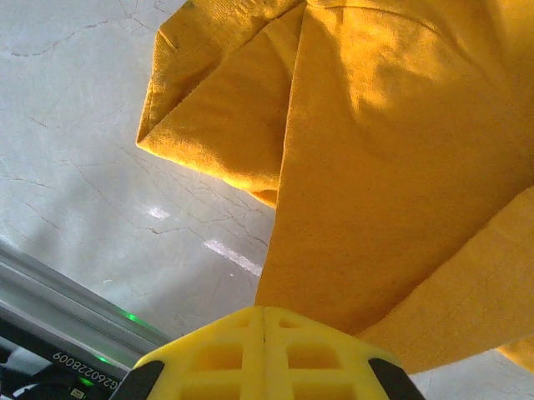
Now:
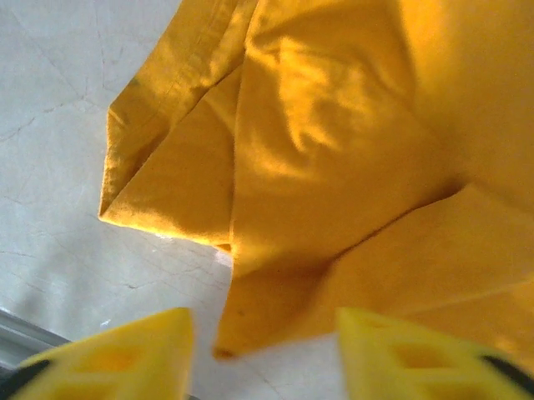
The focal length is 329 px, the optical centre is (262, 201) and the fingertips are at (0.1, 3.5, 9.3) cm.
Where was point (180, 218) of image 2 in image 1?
[225, 154]
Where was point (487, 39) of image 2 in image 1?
out of view
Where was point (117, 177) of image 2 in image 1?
[160, 103]
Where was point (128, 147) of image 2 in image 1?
[175, 72]
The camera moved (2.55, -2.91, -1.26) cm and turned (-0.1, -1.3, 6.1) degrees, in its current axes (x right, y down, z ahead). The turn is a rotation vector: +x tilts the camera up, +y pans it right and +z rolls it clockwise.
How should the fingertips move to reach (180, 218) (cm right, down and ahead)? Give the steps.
Same point in image 1: (225, 154)
Lens distortion: small
Corrected for the turn = (225, 154) rotated by (0.1, 1.3, -6.1) degrees = (228, 157)
Shift in y = 157 − 218 = -61 px
Pixels from centre = 157 − 201 = -44 px
Depth = (focal length × move down − pixels from centre × move ahead) / shift = (329 × (-2.91) − (-44) × (-1.26)) / (-61) = (-957.39 − 55.44) / (-61) = -1012.83 / (-61) = 16.6 cm
Right of the camera = (x − centre x) × depth / focal length = (180 − 262) × 16.6 / 329 = -4.1 cm
Down from the camera = (y − centre y) × depth / focal length = (218 − 201) × 16.6 / 329 = 0.9 cm
Offset = (right, down, depth) − fingertips = (-4.1, 0.9, 16.6) − (0.1, 3.5, 9.3) = (-4.2, -2.6, 7.3) cm
If I closed now, would that point be between the fingertips? no
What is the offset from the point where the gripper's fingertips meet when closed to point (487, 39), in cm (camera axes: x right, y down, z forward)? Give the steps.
Same point in image 1: out of view, so can't triangulate
Depth by eye ≈ 15.4 cm
Right of the camera ≈ 10.7 cm
Down from the camera ≈ -7.7 cm
Offset = (right, down, depth) − fingertips = (10.7, -7.7, 15.4) − (0.1, 3.5, 9.3) = (10.6, -11.2, 6.1) cm
If I closed now, would that point be between the fingertips? no
